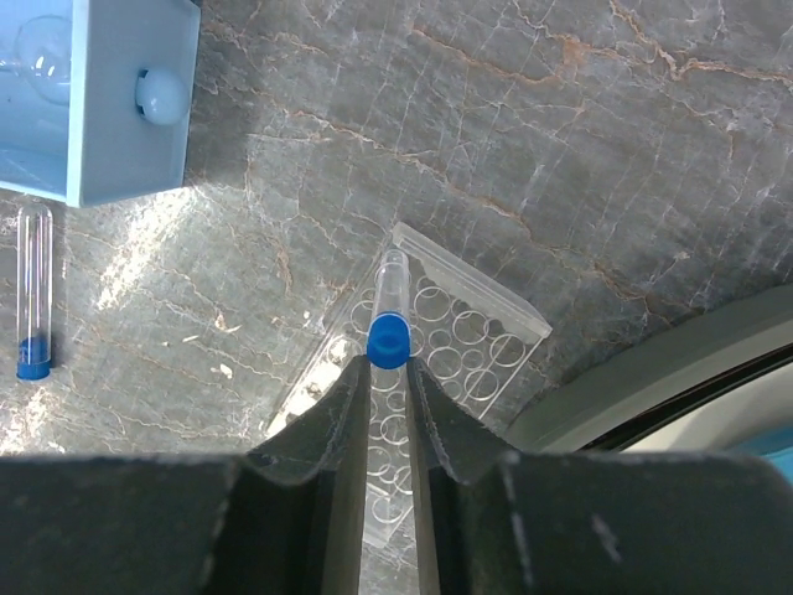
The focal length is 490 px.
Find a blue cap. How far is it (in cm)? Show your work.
Pixel: (389, 334)
Endpoints: (388, 311), (388, 368)
Size in pixels = 368 - 311 = 57 px
Real size ≈ 1.8 cm
Depth = focal length × real size / size in pixels = 490 × 1.8 / 57 = 15.5 cm
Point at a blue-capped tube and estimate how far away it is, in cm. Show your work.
Pixel: (34, 236)
Endpoints: (35, 203), (35, 379)
Size in pixels = 379 - 203 = 176 px
Real size ≈ 8.3 cm
Depth = focal length × real size / size in pixels = 490 × 8.3 / 176 = 23.1 cm
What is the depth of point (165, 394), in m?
0.245
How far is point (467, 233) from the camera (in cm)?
22.2
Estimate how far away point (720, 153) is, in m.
0.212
